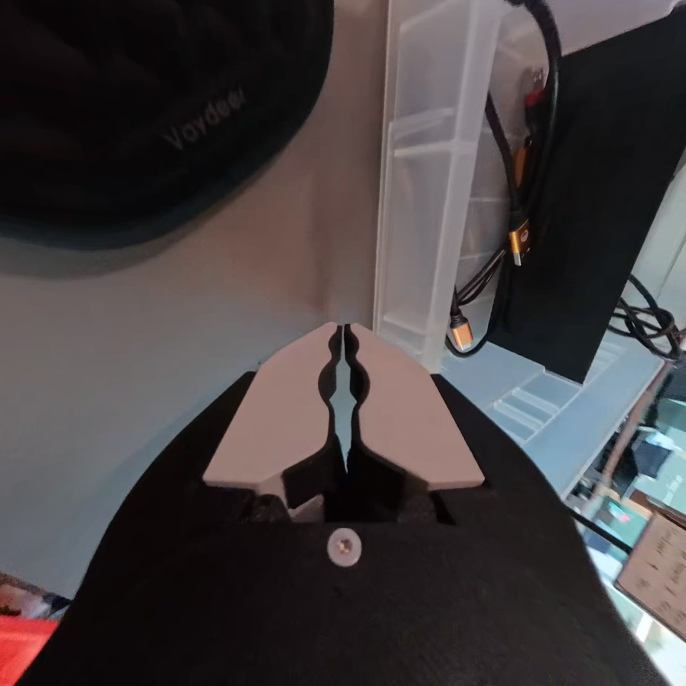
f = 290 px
(1) Distance from camera to the black box at <599, 192> minus distance to the surface at <409, 111>: what is it?
Options: 0.036 m | 0.068 m
Solution: 0.068 m
(2) From the camera, how far is the surface at <314, 420>?
Options: 0.037 m | 0.017 m | 0.079 m
Solution: 0.079 m
(3) How far is the surface at <292, 106> from where the picture was taken?
Options: 0.090 m | 0.186 m
Solution: 0.090 m
(4) please estimate depth for the surface at <271, 600>
Options: 0.043 m | 0.085 m
Solution: 0.043 m
(5) Determine whether the surface at <440, 34> or the surface at <60, 179> is closer to the camera.
Options: the surface at <440, 34> | the surface at <60, 179>
Solution: the surface at <60, 179>
(6) Does the surface at <273, 102> lie beyond 0.2 m of the camera?
Options: Yes | No
Solution: No
